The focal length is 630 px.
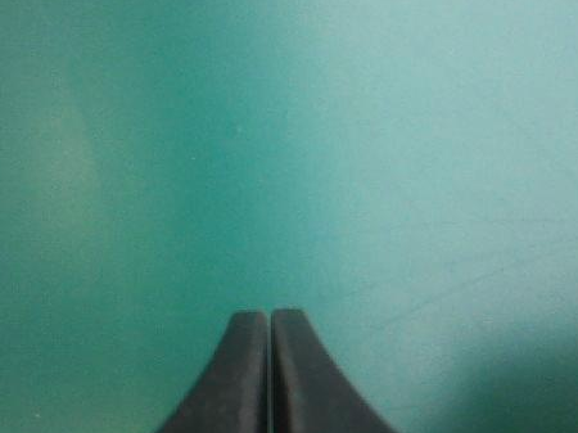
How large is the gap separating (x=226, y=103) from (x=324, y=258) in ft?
0.342

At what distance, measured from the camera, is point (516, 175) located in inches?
12.73

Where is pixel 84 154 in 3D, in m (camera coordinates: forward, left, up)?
(0.350, 0.114, 0.034)

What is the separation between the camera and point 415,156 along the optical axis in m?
0.331

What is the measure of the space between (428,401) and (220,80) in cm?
20.0

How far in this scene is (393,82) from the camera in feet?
1.132

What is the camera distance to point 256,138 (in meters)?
0.343

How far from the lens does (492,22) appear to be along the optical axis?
351mm

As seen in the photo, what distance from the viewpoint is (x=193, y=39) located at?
0.366 meters

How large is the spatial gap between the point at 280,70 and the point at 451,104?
0.311 ft

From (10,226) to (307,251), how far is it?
0.530 ft

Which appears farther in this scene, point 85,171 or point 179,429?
point 85,171

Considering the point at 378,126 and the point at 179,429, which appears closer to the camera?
the point at 179,429

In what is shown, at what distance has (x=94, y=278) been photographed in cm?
32.8

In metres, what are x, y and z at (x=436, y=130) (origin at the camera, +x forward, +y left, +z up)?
(0.335, -0.077, 0.045)

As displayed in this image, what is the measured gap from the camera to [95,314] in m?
0.322

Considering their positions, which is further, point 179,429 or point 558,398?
point 558,398

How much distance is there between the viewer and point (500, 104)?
336 mm

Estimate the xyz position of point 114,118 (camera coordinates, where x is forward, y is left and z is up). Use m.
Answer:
(0.355, 0.099, 0.055)

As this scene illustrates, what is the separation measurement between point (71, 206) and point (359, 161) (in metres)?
0.157

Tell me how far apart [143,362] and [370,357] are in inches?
4.32
